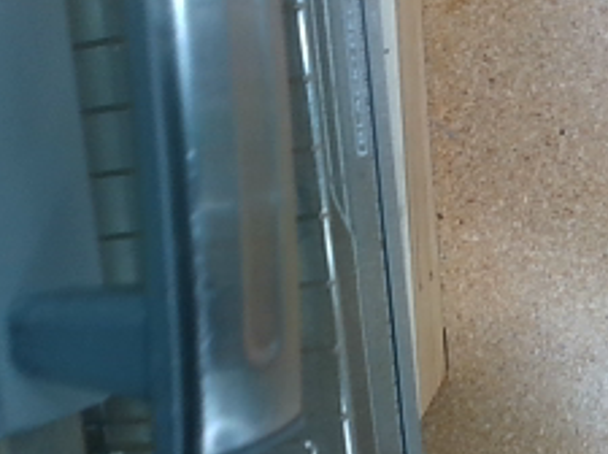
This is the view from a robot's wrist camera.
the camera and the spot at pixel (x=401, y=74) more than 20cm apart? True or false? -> true
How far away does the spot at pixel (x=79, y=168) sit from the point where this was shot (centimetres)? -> It's about 13.5cm away.
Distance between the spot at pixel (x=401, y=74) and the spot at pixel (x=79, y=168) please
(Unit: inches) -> About 6.7in, straight-line.
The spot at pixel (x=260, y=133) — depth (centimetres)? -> Depth: 10.0cm.
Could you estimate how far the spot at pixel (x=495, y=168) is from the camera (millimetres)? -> 334mm, roughly.
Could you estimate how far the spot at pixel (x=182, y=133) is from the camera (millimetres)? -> It's 95mm away.
